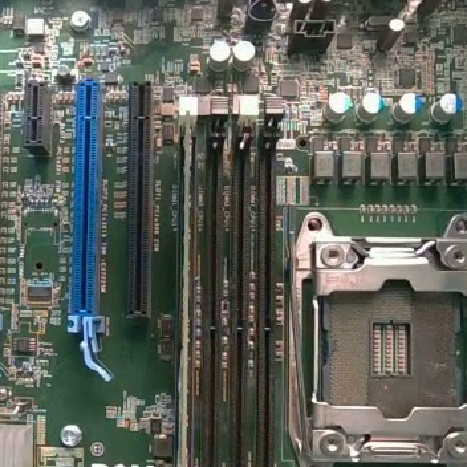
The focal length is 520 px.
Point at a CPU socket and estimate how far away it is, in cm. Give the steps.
Position in the image: (396, 362)
Endpoints: (397, 462), (401, 239)
Apparent span = √((401 - 397)² + (462 - 239)²) = 223 px
Physical span ≈ 8.4 cm
Distance = focal length × physical span / apparent span = 520 × 8.4 / 223 = 19.6 cm
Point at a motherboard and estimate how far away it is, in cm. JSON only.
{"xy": [183, 235], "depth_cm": 20.3}
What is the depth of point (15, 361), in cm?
20.6
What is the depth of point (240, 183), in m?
0.204
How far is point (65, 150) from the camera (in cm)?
20.9
